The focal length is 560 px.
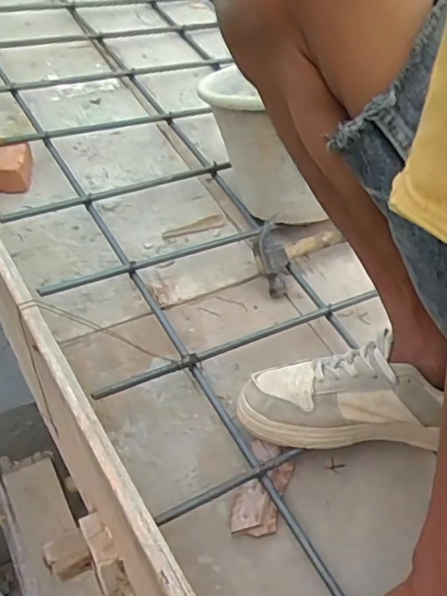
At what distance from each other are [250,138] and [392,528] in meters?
0.497

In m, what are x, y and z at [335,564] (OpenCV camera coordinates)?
(0.110, 0.262, 0.516)

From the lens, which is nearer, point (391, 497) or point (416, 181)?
point (416, 181)

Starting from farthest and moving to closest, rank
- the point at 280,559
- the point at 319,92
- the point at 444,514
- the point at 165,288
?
the point at 165,288 > the point at 280,559 > the point at 319,92 > the point at 444,514

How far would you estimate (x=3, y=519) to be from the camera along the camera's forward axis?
2.377m

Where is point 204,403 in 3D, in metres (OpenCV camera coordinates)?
(-0.021, 0.122, 0.636)

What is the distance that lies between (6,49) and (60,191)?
379 mm

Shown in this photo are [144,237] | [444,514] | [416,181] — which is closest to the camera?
[416,181]

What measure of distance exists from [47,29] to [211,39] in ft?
1.087

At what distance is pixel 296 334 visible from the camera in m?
0.703

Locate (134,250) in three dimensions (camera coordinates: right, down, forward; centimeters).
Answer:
(-12.2, -6.2, 80.2)

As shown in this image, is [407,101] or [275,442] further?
[275,442]

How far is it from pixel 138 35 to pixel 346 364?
3.125 feet

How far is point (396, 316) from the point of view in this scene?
501mm

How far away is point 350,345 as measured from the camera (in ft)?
2.317

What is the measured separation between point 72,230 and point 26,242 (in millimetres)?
64

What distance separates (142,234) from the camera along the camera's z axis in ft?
2.723

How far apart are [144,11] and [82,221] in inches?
28.45

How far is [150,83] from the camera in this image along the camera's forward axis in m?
1.103

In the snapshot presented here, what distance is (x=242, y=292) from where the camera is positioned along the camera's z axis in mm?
761

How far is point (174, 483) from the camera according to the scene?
1.859ft

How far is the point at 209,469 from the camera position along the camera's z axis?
0.577 m
